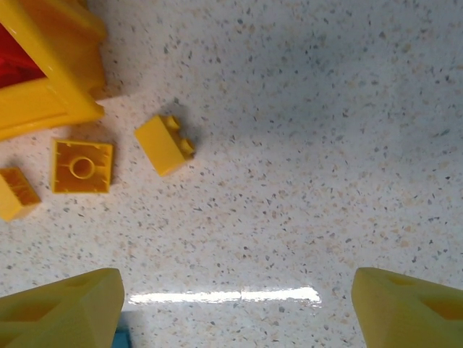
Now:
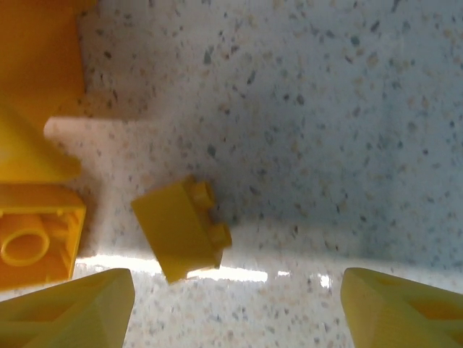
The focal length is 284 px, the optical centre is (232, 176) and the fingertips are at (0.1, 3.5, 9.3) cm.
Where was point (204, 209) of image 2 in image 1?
[174, 131]
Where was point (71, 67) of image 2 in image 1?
[96, 70]
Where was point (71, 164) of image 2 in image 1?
[99, 108]
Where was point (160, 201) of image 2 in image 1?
[148, 127]
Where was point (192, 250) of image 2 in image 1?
[169, 154]
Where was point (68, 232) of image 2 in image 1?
[104, 166]
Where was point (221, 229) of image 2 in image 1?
[185, 142]
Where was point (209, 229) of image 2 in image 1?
[179, 143]
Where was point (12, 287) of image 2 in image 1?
[76, 192]
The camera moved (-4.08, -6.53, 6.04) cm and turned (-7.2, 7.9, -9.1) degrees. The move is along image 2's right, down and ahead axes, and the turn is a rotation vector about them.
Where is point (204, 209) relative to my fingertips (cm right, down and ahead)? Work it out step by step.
Same point in image 1: (174, 131)
Lens distortion: small
With the camera's turn undone = (174, 131) rotated by (7.2, -7.9, 9.1) degrees = (141, 79)
Disparity in y = 79 − 209 = -130 px
Pixels from centre = 79 − 176 = -97 px
Depth = (focal length × move down − pixels from centre × move ahead) ÷ disparity = (284 × (-6.53) − (-97) × 6.04) ÷ (-130) = (-1854.52 − (-585.88)) ÷ (-130) = -1268.64 ÷ (-130) = 9.8 cm
Right of the camera = (x − centre x) × depth ÷ focal length = (204 − 232) × 9.8 ÷ 284 = -1.0 cm
Down from the camera = (y − centre y) × depth ÷ focal length = (209 − 176) × 9.8 ÷ 284 = 1.1 cm
From the fingertips = (right, down, depth) − fingertips = (-1.0, 1.1, 9.8) − (0.1, 3.5, 9.3) = (-1.1, -2.4, 0.5) cm
Between the fingers? no
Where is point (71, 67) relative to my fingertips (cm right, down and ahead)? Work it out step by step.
Same point in image 1: (96, 70)
Lens distortion: small
With the camera's turn undone = (96, 70) rotated by (7.2, -7.9, 9.1) degrees = (58, -11)
Disparity in y = -11 − 67 = -78 px
Pixels from centre = -11 − 176 = -187 px
Depth = (focal length × move down − pixels from centre × move ahead) ÷ disparity = (284 × (-6.53) − (-187) × 6.04) ÷ (-78) = (-1854.52 − (-1129.48)) ÷ (-78) = -725.04 ÷ (-78) = 9.3 cm
Right of the camera = (x − centre x) × depth ÷ focal length = (71 − 232) × 9.3 ÷ 284 = -5.3 cm
Down from the camera = (y − centre y) × depth ÷ focal length = (67 − 176) × 9.3 ÷ 284 = -3.6 cm
From the fingertips = (right, down, depth) − fingertips = (-5.3, -3.6, 9.3) − (0.1, 3.5, 9.3) = (-5.4, -7.1, 0.0) cm
Between the fingers? no
